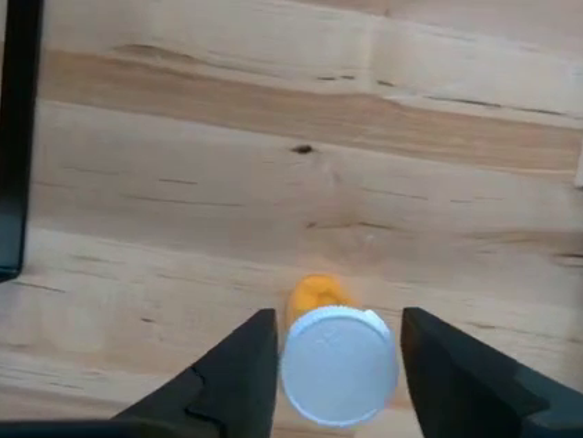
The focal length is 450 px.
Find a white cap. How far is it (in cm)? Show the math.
Position in the image: (340, 351)
Opposite edges: (339, 307), (339, 426)
Apparent size = 426 - 307 = 119 px
Physical size ~ 2.6 cm
Depth = focal length * physical size / apparent size = 450 * 2.6 / 119 = 9.8 cm
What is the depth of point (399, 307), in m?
0.17
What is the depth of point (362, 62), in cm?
15.9
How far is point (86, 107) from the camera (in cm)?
15.8
